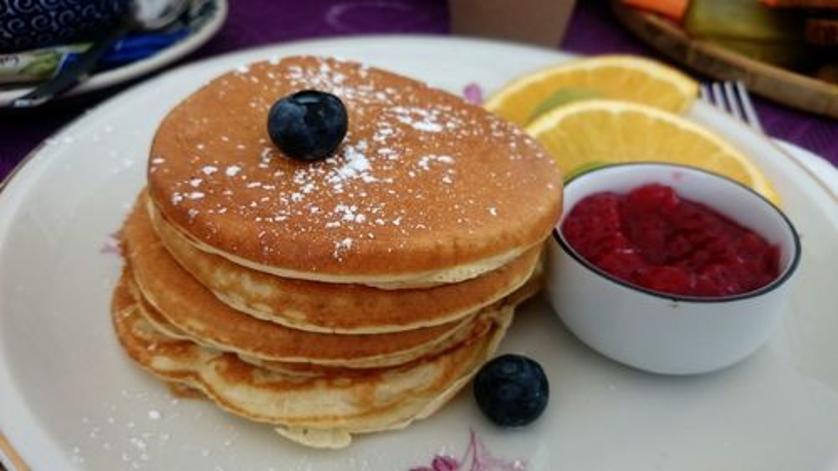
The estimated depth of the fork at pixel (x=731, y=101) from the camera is 386 mm.
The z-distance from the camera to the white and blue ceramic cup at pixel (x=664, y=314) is 263 mm.
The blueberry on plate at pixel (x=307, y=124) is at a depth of 255 mm.
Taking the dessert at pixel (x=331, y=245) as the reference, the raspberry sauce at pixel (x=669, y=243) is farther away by 37 mm.
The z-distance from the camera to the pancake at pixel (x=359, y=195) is 254 mm.
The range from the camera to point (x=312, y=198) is 252 mm.
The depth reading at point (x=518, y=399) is 257 mm.
